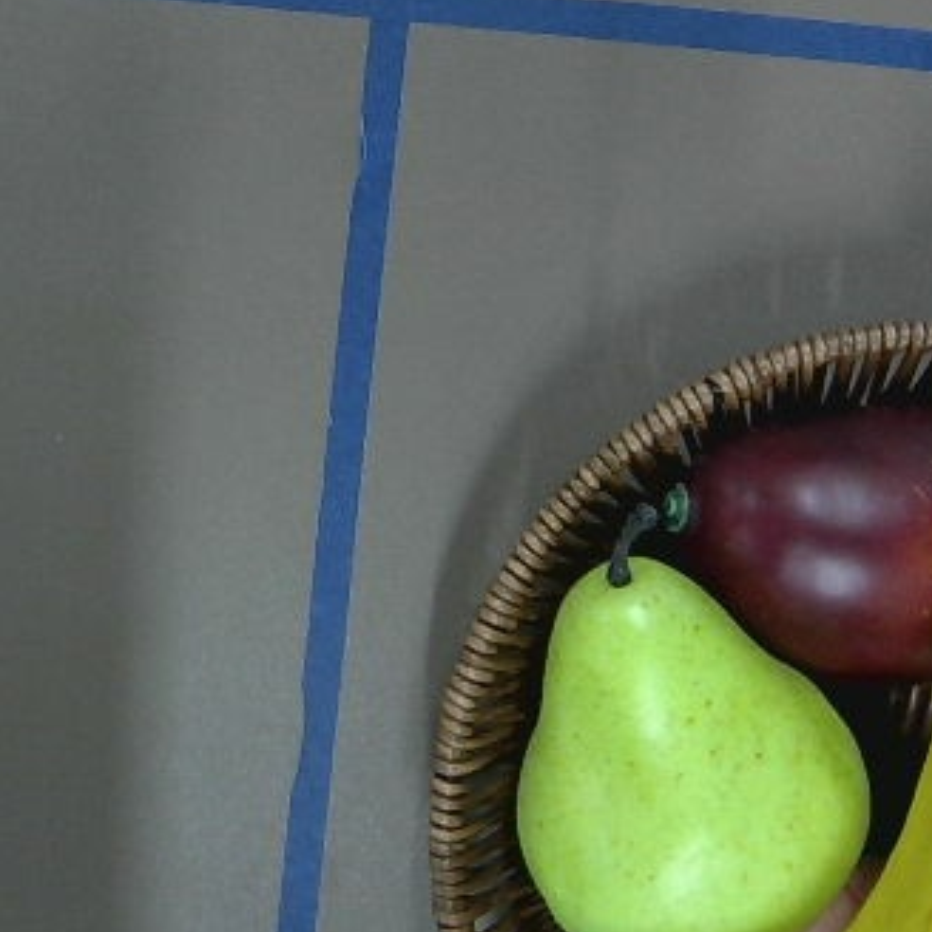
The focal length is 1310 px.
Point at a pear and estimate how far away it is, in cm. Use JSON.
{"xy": [694, 779], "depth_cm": 26.9}
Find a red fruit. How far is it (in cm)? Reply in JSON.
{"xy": [833, 524], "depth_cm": 28.1}
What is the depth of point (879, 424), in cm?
29.3
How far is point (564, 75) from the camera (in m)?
0.338
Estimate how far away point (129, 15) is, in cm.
33.8
